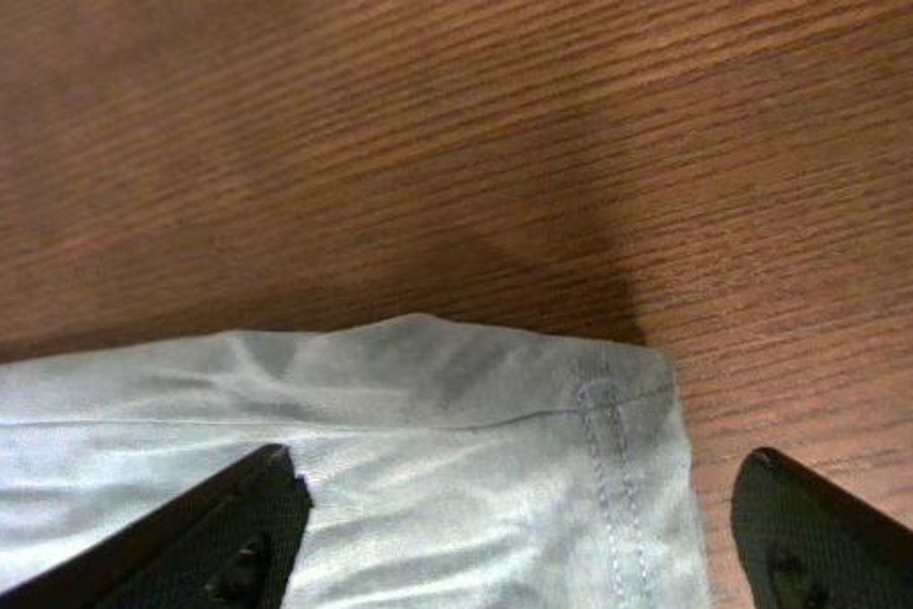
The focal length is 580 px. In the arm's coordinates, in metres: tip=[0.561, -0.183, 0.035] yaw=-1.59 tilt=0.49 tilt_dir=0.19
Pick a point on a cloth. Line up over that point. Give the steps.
Cloth: at (488, 442)
Spot straight below the gripper: (535, 479)
Error right in the picture: about -0.011 m
Error up in the picture: about 0.008 m
Picture right, in the arm's axes = (cos(yaw), sin(yaw)) = (cos(-1.59), sin(-1.59)) = (-0.019, -1.000)
Picture up, in the arm's axes = (-sin(yaw), cos(yaw)) = (1.000, -0.019)
Move = error right * picture right + error up * picture up = -0.011 * (-0.019, -1.000) + 0.008 * (1.000, -0.019) = (0.008, 0.011) m
Goal = tip + move = (0.561, -0.183) + (0.008, 0.011) = (0.569, -0.172) m
Distance to move = sqrt(0.008^2 + 0.011^2) = 0.014 m
Lined up already (within 0.02 m)? 0.014 < 0.02, so yes
